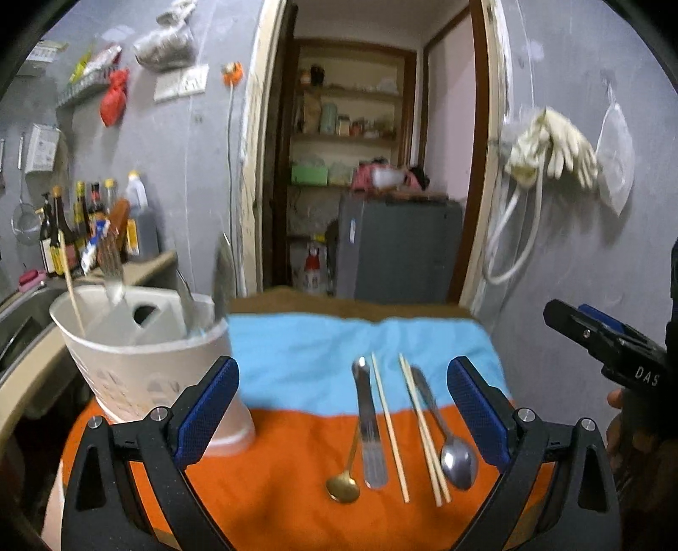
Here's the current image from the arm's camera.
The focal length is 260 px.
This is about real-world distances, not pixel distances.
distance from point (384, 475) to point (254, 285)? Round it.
The 3D distance between point (384, 475) and point (254, 285) comes to 65 centimetres.

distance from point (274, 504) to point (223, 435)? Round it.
The 3D distance between point (274, 504) and point (223, 435) comes to 7 centimetres.

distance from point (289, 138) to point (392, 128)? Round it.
The 3D distance between point (289, 138) and point (392, 128) comes to 79 centimetres.

